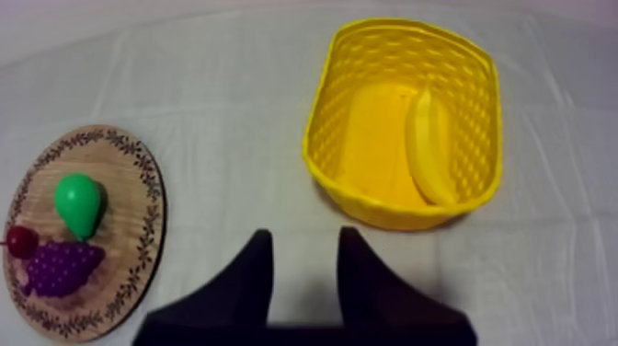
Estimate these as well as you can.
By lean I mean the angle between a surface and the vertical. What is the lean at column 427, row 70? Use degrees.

9

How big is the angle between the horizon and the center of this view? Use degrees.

65

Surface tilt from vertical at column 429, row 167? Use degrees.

86

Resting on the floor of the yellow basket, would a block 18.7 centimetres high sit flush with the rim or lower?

no

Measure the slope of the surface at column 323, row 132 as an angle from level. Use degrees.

74

